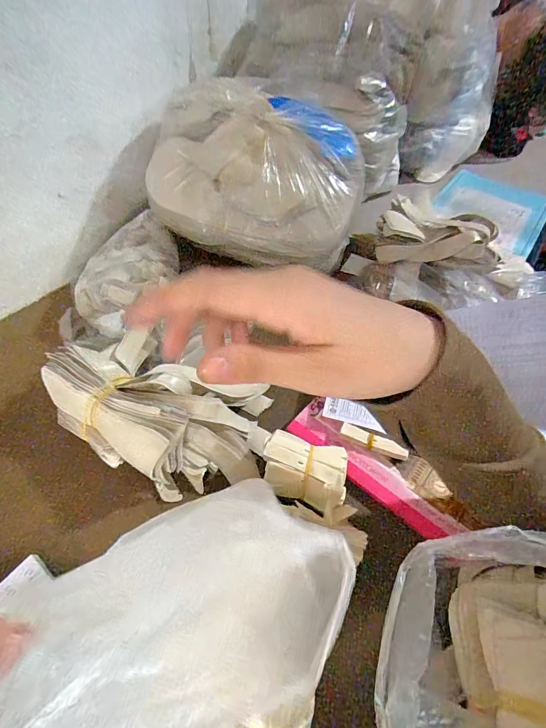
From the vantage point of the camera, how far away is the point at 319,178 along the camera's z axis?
460mm

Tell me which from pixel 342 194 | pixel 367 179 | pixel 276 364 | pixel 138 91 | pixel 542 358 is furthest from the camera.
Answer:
pixel 367 179

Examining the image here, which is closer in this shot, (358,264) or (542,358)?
(542,358)

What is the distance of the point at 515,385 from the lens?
0.43 m

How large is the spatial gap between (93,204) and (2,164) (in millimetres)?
116

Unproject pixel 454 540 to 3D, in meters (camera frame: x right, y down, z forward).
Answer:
(0.113, 0.110, 0.225)

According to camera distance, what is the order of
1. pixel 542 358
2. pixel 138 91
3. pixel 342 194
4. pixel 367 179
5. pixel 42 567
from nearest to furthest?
1. pixel 42 567
2. pixel 542 358
3. pixel 342 194
4. pixel 138 91
5. pixel 367 179

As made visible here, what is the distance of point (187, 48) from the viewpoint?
0.54m

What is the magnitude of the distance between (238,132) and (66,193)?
262mm

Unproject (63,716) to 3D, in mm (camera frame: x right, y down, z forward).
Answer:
(-71, 119, 122)

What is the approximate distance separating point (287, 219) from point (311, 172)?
0.204 ft

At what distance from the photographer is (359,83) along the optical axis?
20.92 inches

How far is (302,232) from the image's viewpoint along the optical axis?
18.95 inches

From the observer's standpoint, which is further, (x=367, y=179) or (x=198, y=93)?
(x=367, y=179)

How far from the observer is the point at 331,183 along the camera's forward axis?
1.537ft

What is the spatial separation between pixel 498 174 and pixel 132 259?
41.51 inches

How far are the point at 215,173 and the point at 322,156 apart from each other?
13.8 centimetres

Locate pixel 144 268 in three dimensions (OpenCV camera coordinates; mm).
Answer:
(-168, -125, 475)

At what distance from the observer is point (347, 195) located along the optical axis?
48.0 cm

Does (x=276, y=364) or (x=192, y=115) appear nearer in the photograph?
(x=276, y=364)

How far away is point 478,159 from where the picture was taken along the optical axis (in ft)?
2.92

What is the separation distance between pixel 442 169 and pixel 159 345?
2.485ft

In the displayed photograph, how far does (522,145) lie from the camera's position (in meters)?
0.96
